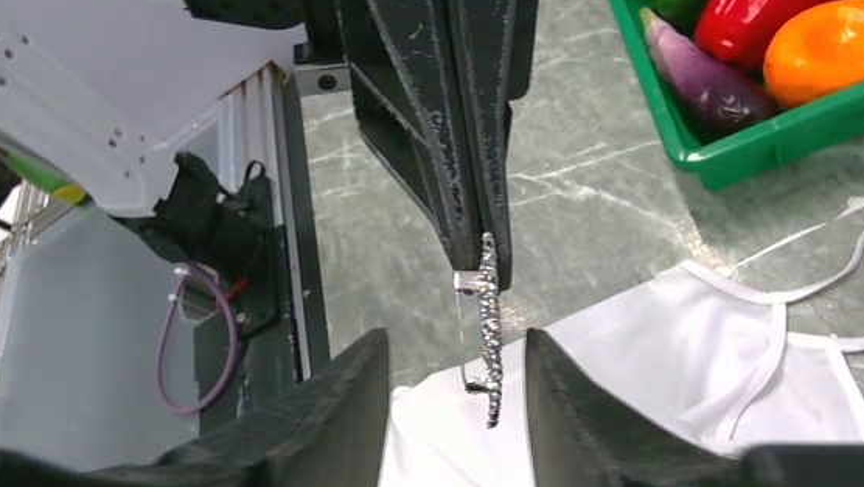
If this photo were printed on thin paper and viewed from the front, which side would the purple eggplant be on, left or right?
right

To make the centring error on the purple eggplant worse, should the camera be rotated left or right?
left

